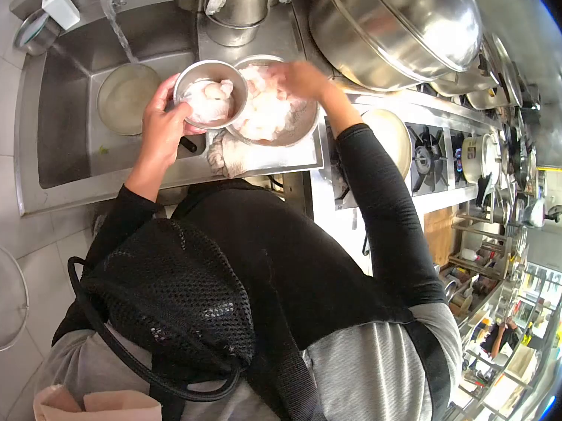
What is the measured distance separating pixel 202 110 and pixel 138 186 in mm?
175

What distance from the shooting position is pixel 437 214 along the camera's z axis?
1.929 metres

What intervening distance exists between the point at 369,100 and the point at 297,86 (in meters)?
0.686

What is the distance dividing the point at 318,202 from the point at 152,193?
0.512 metres

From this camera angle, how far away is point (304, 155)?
1.904 ft

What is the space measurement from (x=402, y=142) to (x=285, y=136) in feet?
1.519

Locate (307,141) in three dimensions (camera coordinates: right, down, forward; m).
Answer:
(0.070, -0.176, 0.574)

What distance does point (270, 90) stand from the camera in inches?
18.60

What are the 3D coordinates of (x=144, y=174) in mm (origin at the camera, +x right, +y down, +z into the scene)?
(-190, -51, 279)

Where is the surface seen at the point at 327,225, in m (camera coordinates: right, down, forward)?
(0.151, 0.048, 0.728)

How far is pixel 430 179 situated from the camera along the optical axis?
2.885 feet

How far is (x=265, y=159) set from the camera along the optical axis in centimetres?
53.7

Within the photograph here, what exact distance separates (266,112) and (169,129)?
255 millimetres

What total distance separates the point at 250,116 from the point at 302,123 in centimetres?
12.5

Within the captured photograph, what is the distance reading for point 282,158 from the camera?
1.834 ft

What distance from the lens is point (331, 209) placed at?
72.7 cm

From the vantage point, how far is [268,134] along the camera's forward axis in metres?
0.490

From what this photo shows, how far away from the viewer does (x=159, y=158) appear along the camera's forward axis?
0.285 m
